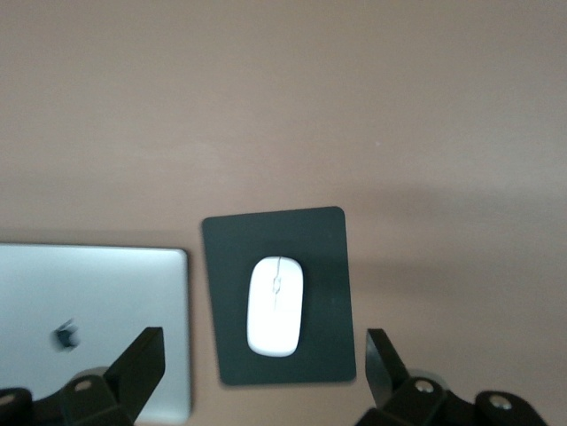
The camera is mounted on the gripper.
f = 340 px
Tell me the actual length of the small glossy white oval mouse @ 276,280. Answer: 0.112 meters.
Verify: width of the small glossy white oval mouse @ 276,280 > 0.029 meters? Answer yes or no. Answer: Yes.
